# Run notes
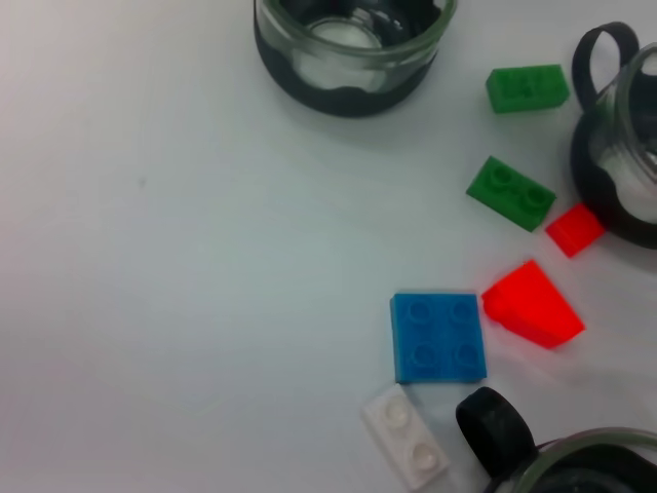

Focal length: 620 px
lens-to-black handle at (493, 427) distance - 20 centimetres
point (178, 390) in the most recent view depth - 21 centimetres
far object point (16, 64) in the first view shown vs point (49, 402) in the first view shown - point (16, 64) in the first view shown
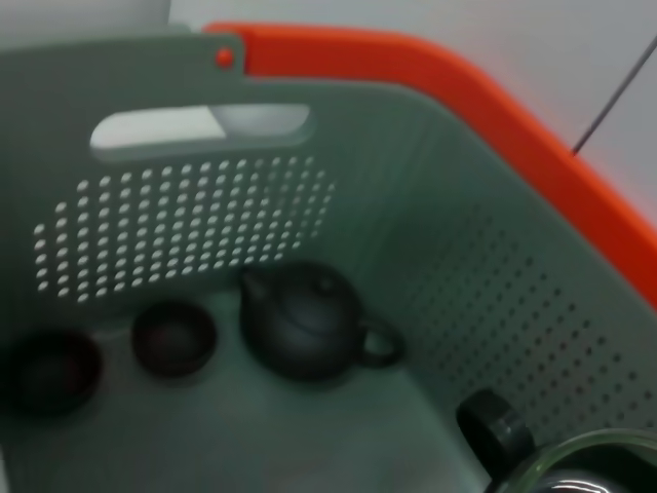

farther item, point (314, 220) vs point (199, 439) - point (314, 220)
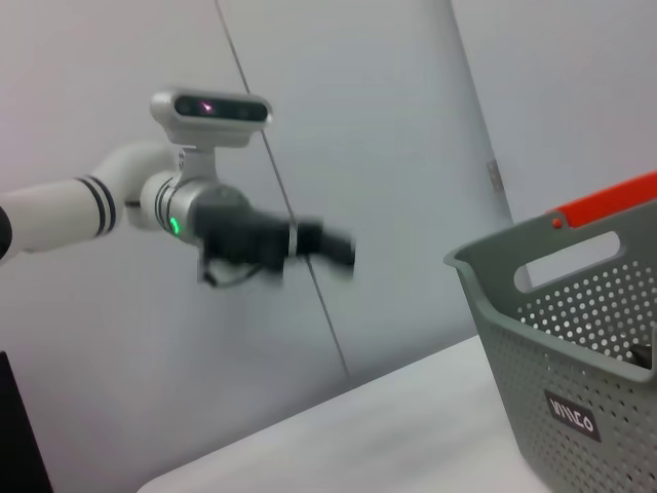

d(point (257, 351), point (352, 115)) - 35 centimetres
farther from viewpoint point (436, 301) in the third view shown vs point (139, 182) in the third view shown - point (436, 301) in the third view shown
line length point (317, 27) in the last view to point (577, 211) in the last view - 42 centimetres
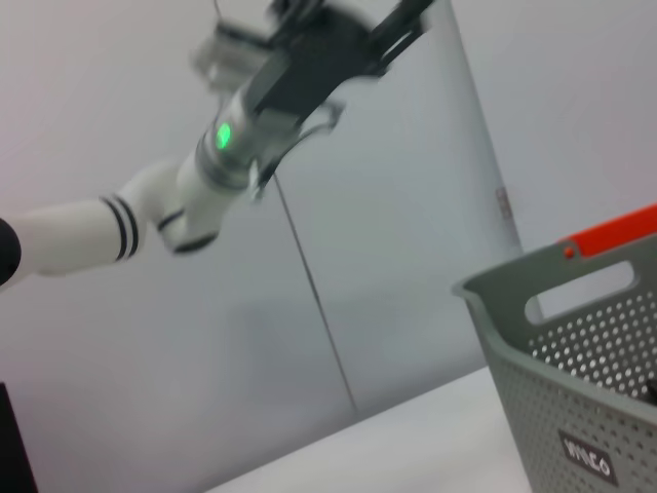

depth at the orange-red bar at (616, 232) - 59 centimetres
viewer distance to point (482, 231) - 88 centimetres
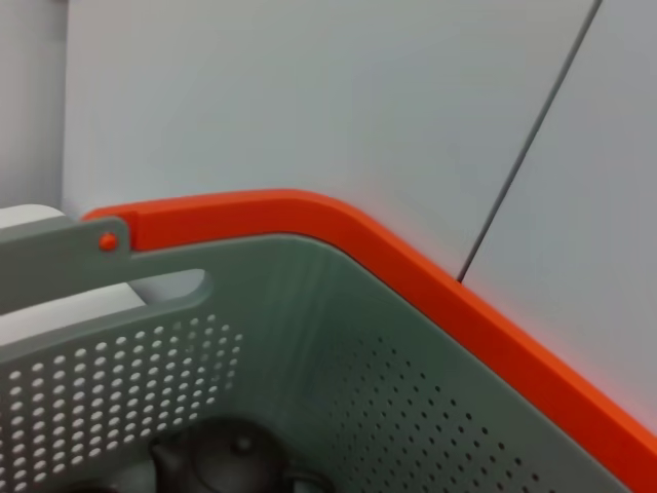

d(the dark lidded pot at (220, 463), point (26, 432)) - 10 centimetres
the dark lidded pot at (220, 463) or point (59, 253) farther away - the dark lidded pot at (220, 463)
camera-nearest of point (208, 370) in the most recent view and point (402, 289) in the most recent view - point (402, 289) in the most recent view
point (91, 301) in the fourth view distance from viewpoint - 77 centimetres
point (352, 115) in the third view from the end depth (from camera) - 84 centimetres
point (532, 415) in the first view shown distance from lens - 22 centimetres
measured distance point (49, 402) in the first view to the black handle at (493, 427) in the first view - 14 centimetres
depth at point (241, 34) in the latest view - 38 centimetres
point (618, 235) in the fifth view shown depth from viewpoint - 25 centimetres
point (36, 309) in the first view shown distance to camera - 21 centimetres
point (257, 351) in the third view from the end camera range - 84 centimetres
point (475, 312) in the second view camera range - 36 centimetres
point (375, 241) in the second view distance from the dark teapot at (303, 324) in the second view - 9 centimetres
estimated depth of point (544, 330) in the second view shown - 33 centimetres
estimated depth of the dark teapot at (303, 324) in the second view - 36 centimetres
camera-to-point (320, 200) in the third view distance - 84 centimetres
